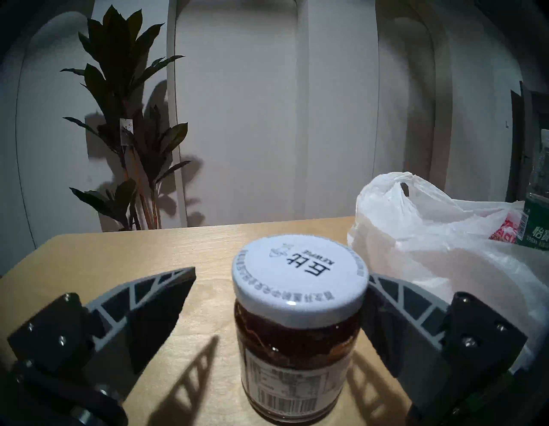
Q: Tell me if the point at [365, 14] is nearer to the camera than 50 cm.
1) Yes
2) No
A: 2
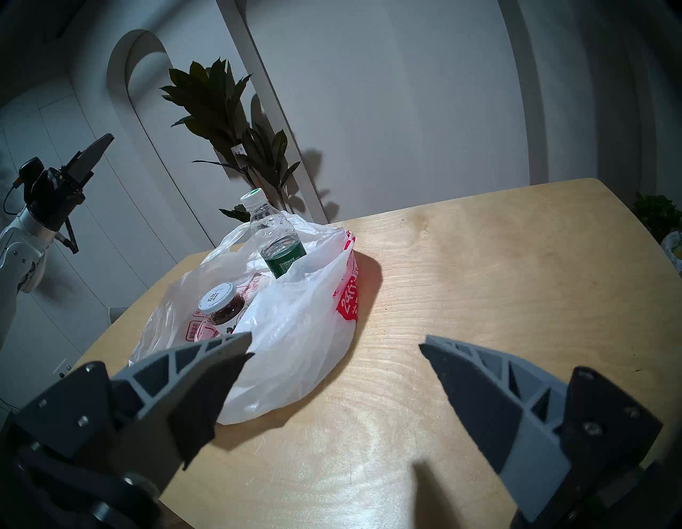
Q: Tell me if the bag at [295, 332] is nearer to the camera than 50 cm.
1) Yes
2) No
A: 1
